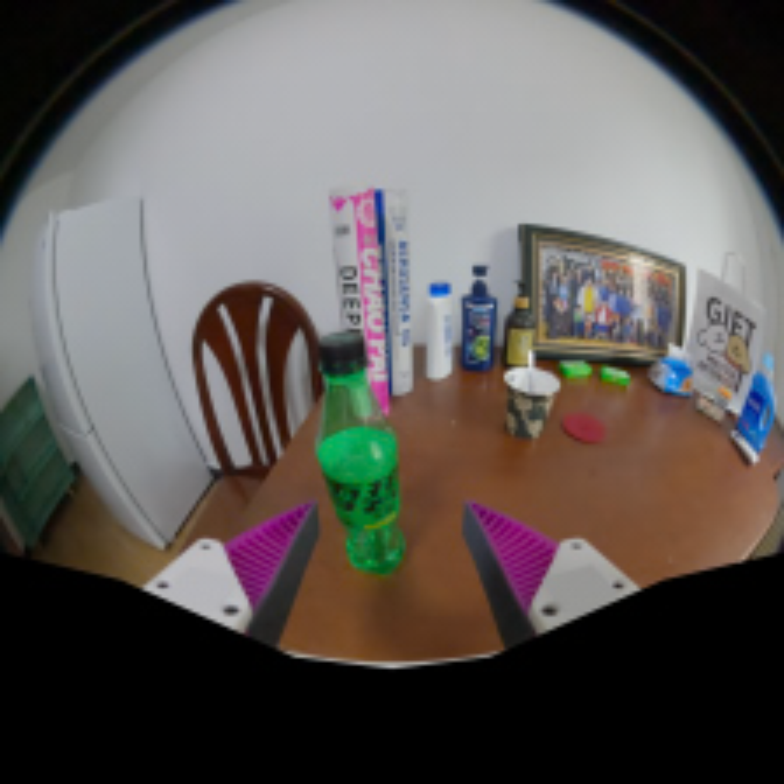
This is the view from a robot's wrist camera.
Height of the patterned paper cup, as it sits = 0.093 m
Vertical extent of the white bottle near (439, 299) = 0.199 m
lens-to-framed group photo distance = 0.664 m
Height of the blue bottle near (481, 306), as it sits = 0.220 m
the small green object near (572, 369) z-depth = 0.647 m
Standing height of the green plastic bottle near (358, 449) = 0.247 m
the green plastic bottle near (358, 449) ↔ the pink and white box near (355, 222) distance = 0.336 m
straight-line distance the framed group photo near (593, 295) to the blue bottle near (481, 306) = 0.361 m
